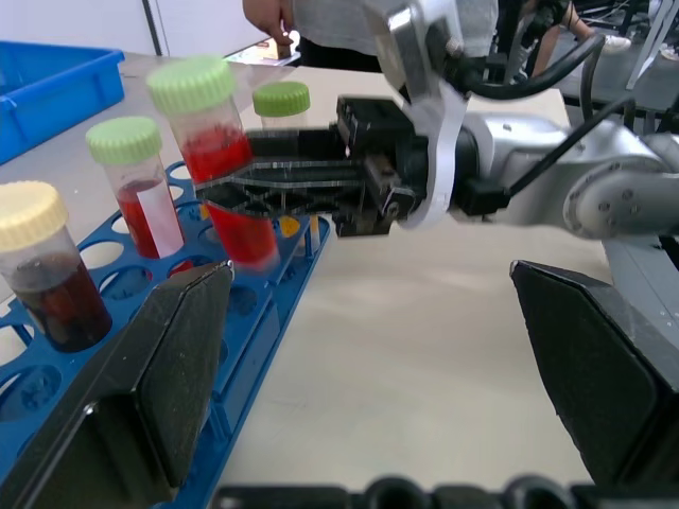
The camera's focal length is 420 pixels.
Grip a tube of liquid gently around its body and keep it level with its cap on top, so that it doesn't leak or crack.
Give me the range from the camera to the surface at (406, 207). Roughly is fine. About 188 mm.
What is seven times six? Seven times six is forty-two.
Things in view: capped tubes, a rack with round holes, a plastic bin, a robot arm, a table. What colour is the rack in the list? Blue
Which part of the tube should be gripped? Body
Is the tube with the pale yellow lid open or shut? It is shut, with its lid on.
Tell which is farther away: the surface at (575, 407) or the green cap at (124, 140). The green cap at (124, 140).
